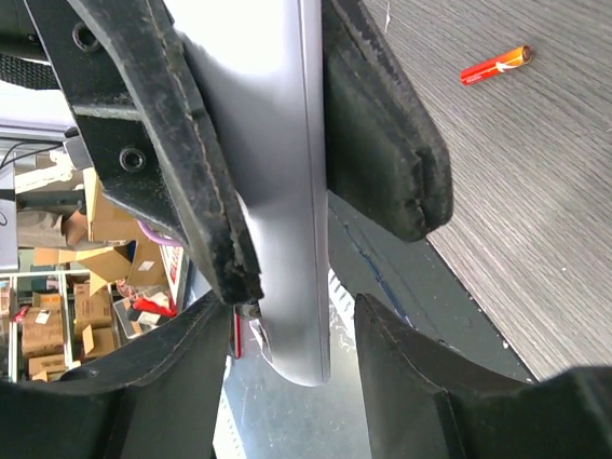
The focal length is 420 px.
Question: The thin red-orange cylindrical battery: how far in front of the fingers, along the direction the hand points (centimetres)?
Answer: about 15.4 cm

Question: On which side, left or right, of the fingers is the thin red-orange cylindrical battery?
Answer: right

